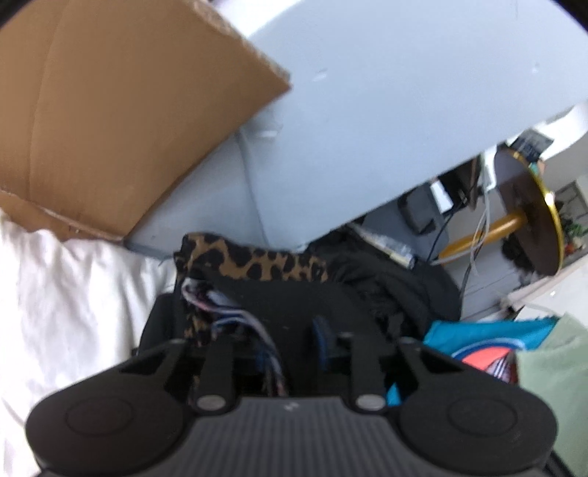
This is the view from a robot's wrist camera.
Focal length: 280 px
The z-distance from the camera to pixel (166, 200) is 19.9 centimetres.
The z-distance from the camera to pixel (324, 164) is 22.0 centimetres.
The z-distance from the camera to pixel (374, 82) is 15.1 centimetres.
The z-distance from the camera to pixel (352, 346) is 8.9 centimetres.
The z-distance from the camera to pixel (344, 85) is 15.2 centimetres.
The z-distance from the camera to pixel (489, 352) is 25.4 centimetres.
